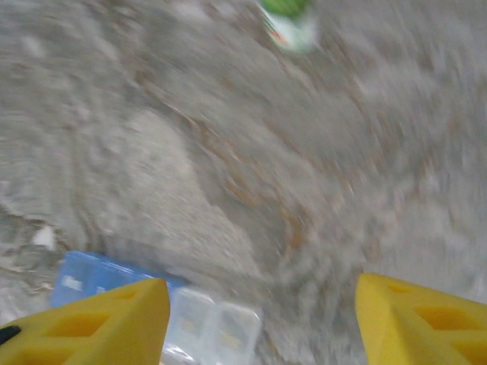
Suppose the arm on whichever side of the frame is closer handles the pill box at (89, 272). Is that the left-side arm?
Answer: yes
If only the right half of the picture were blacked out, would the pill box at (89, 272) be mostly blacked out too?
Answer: no
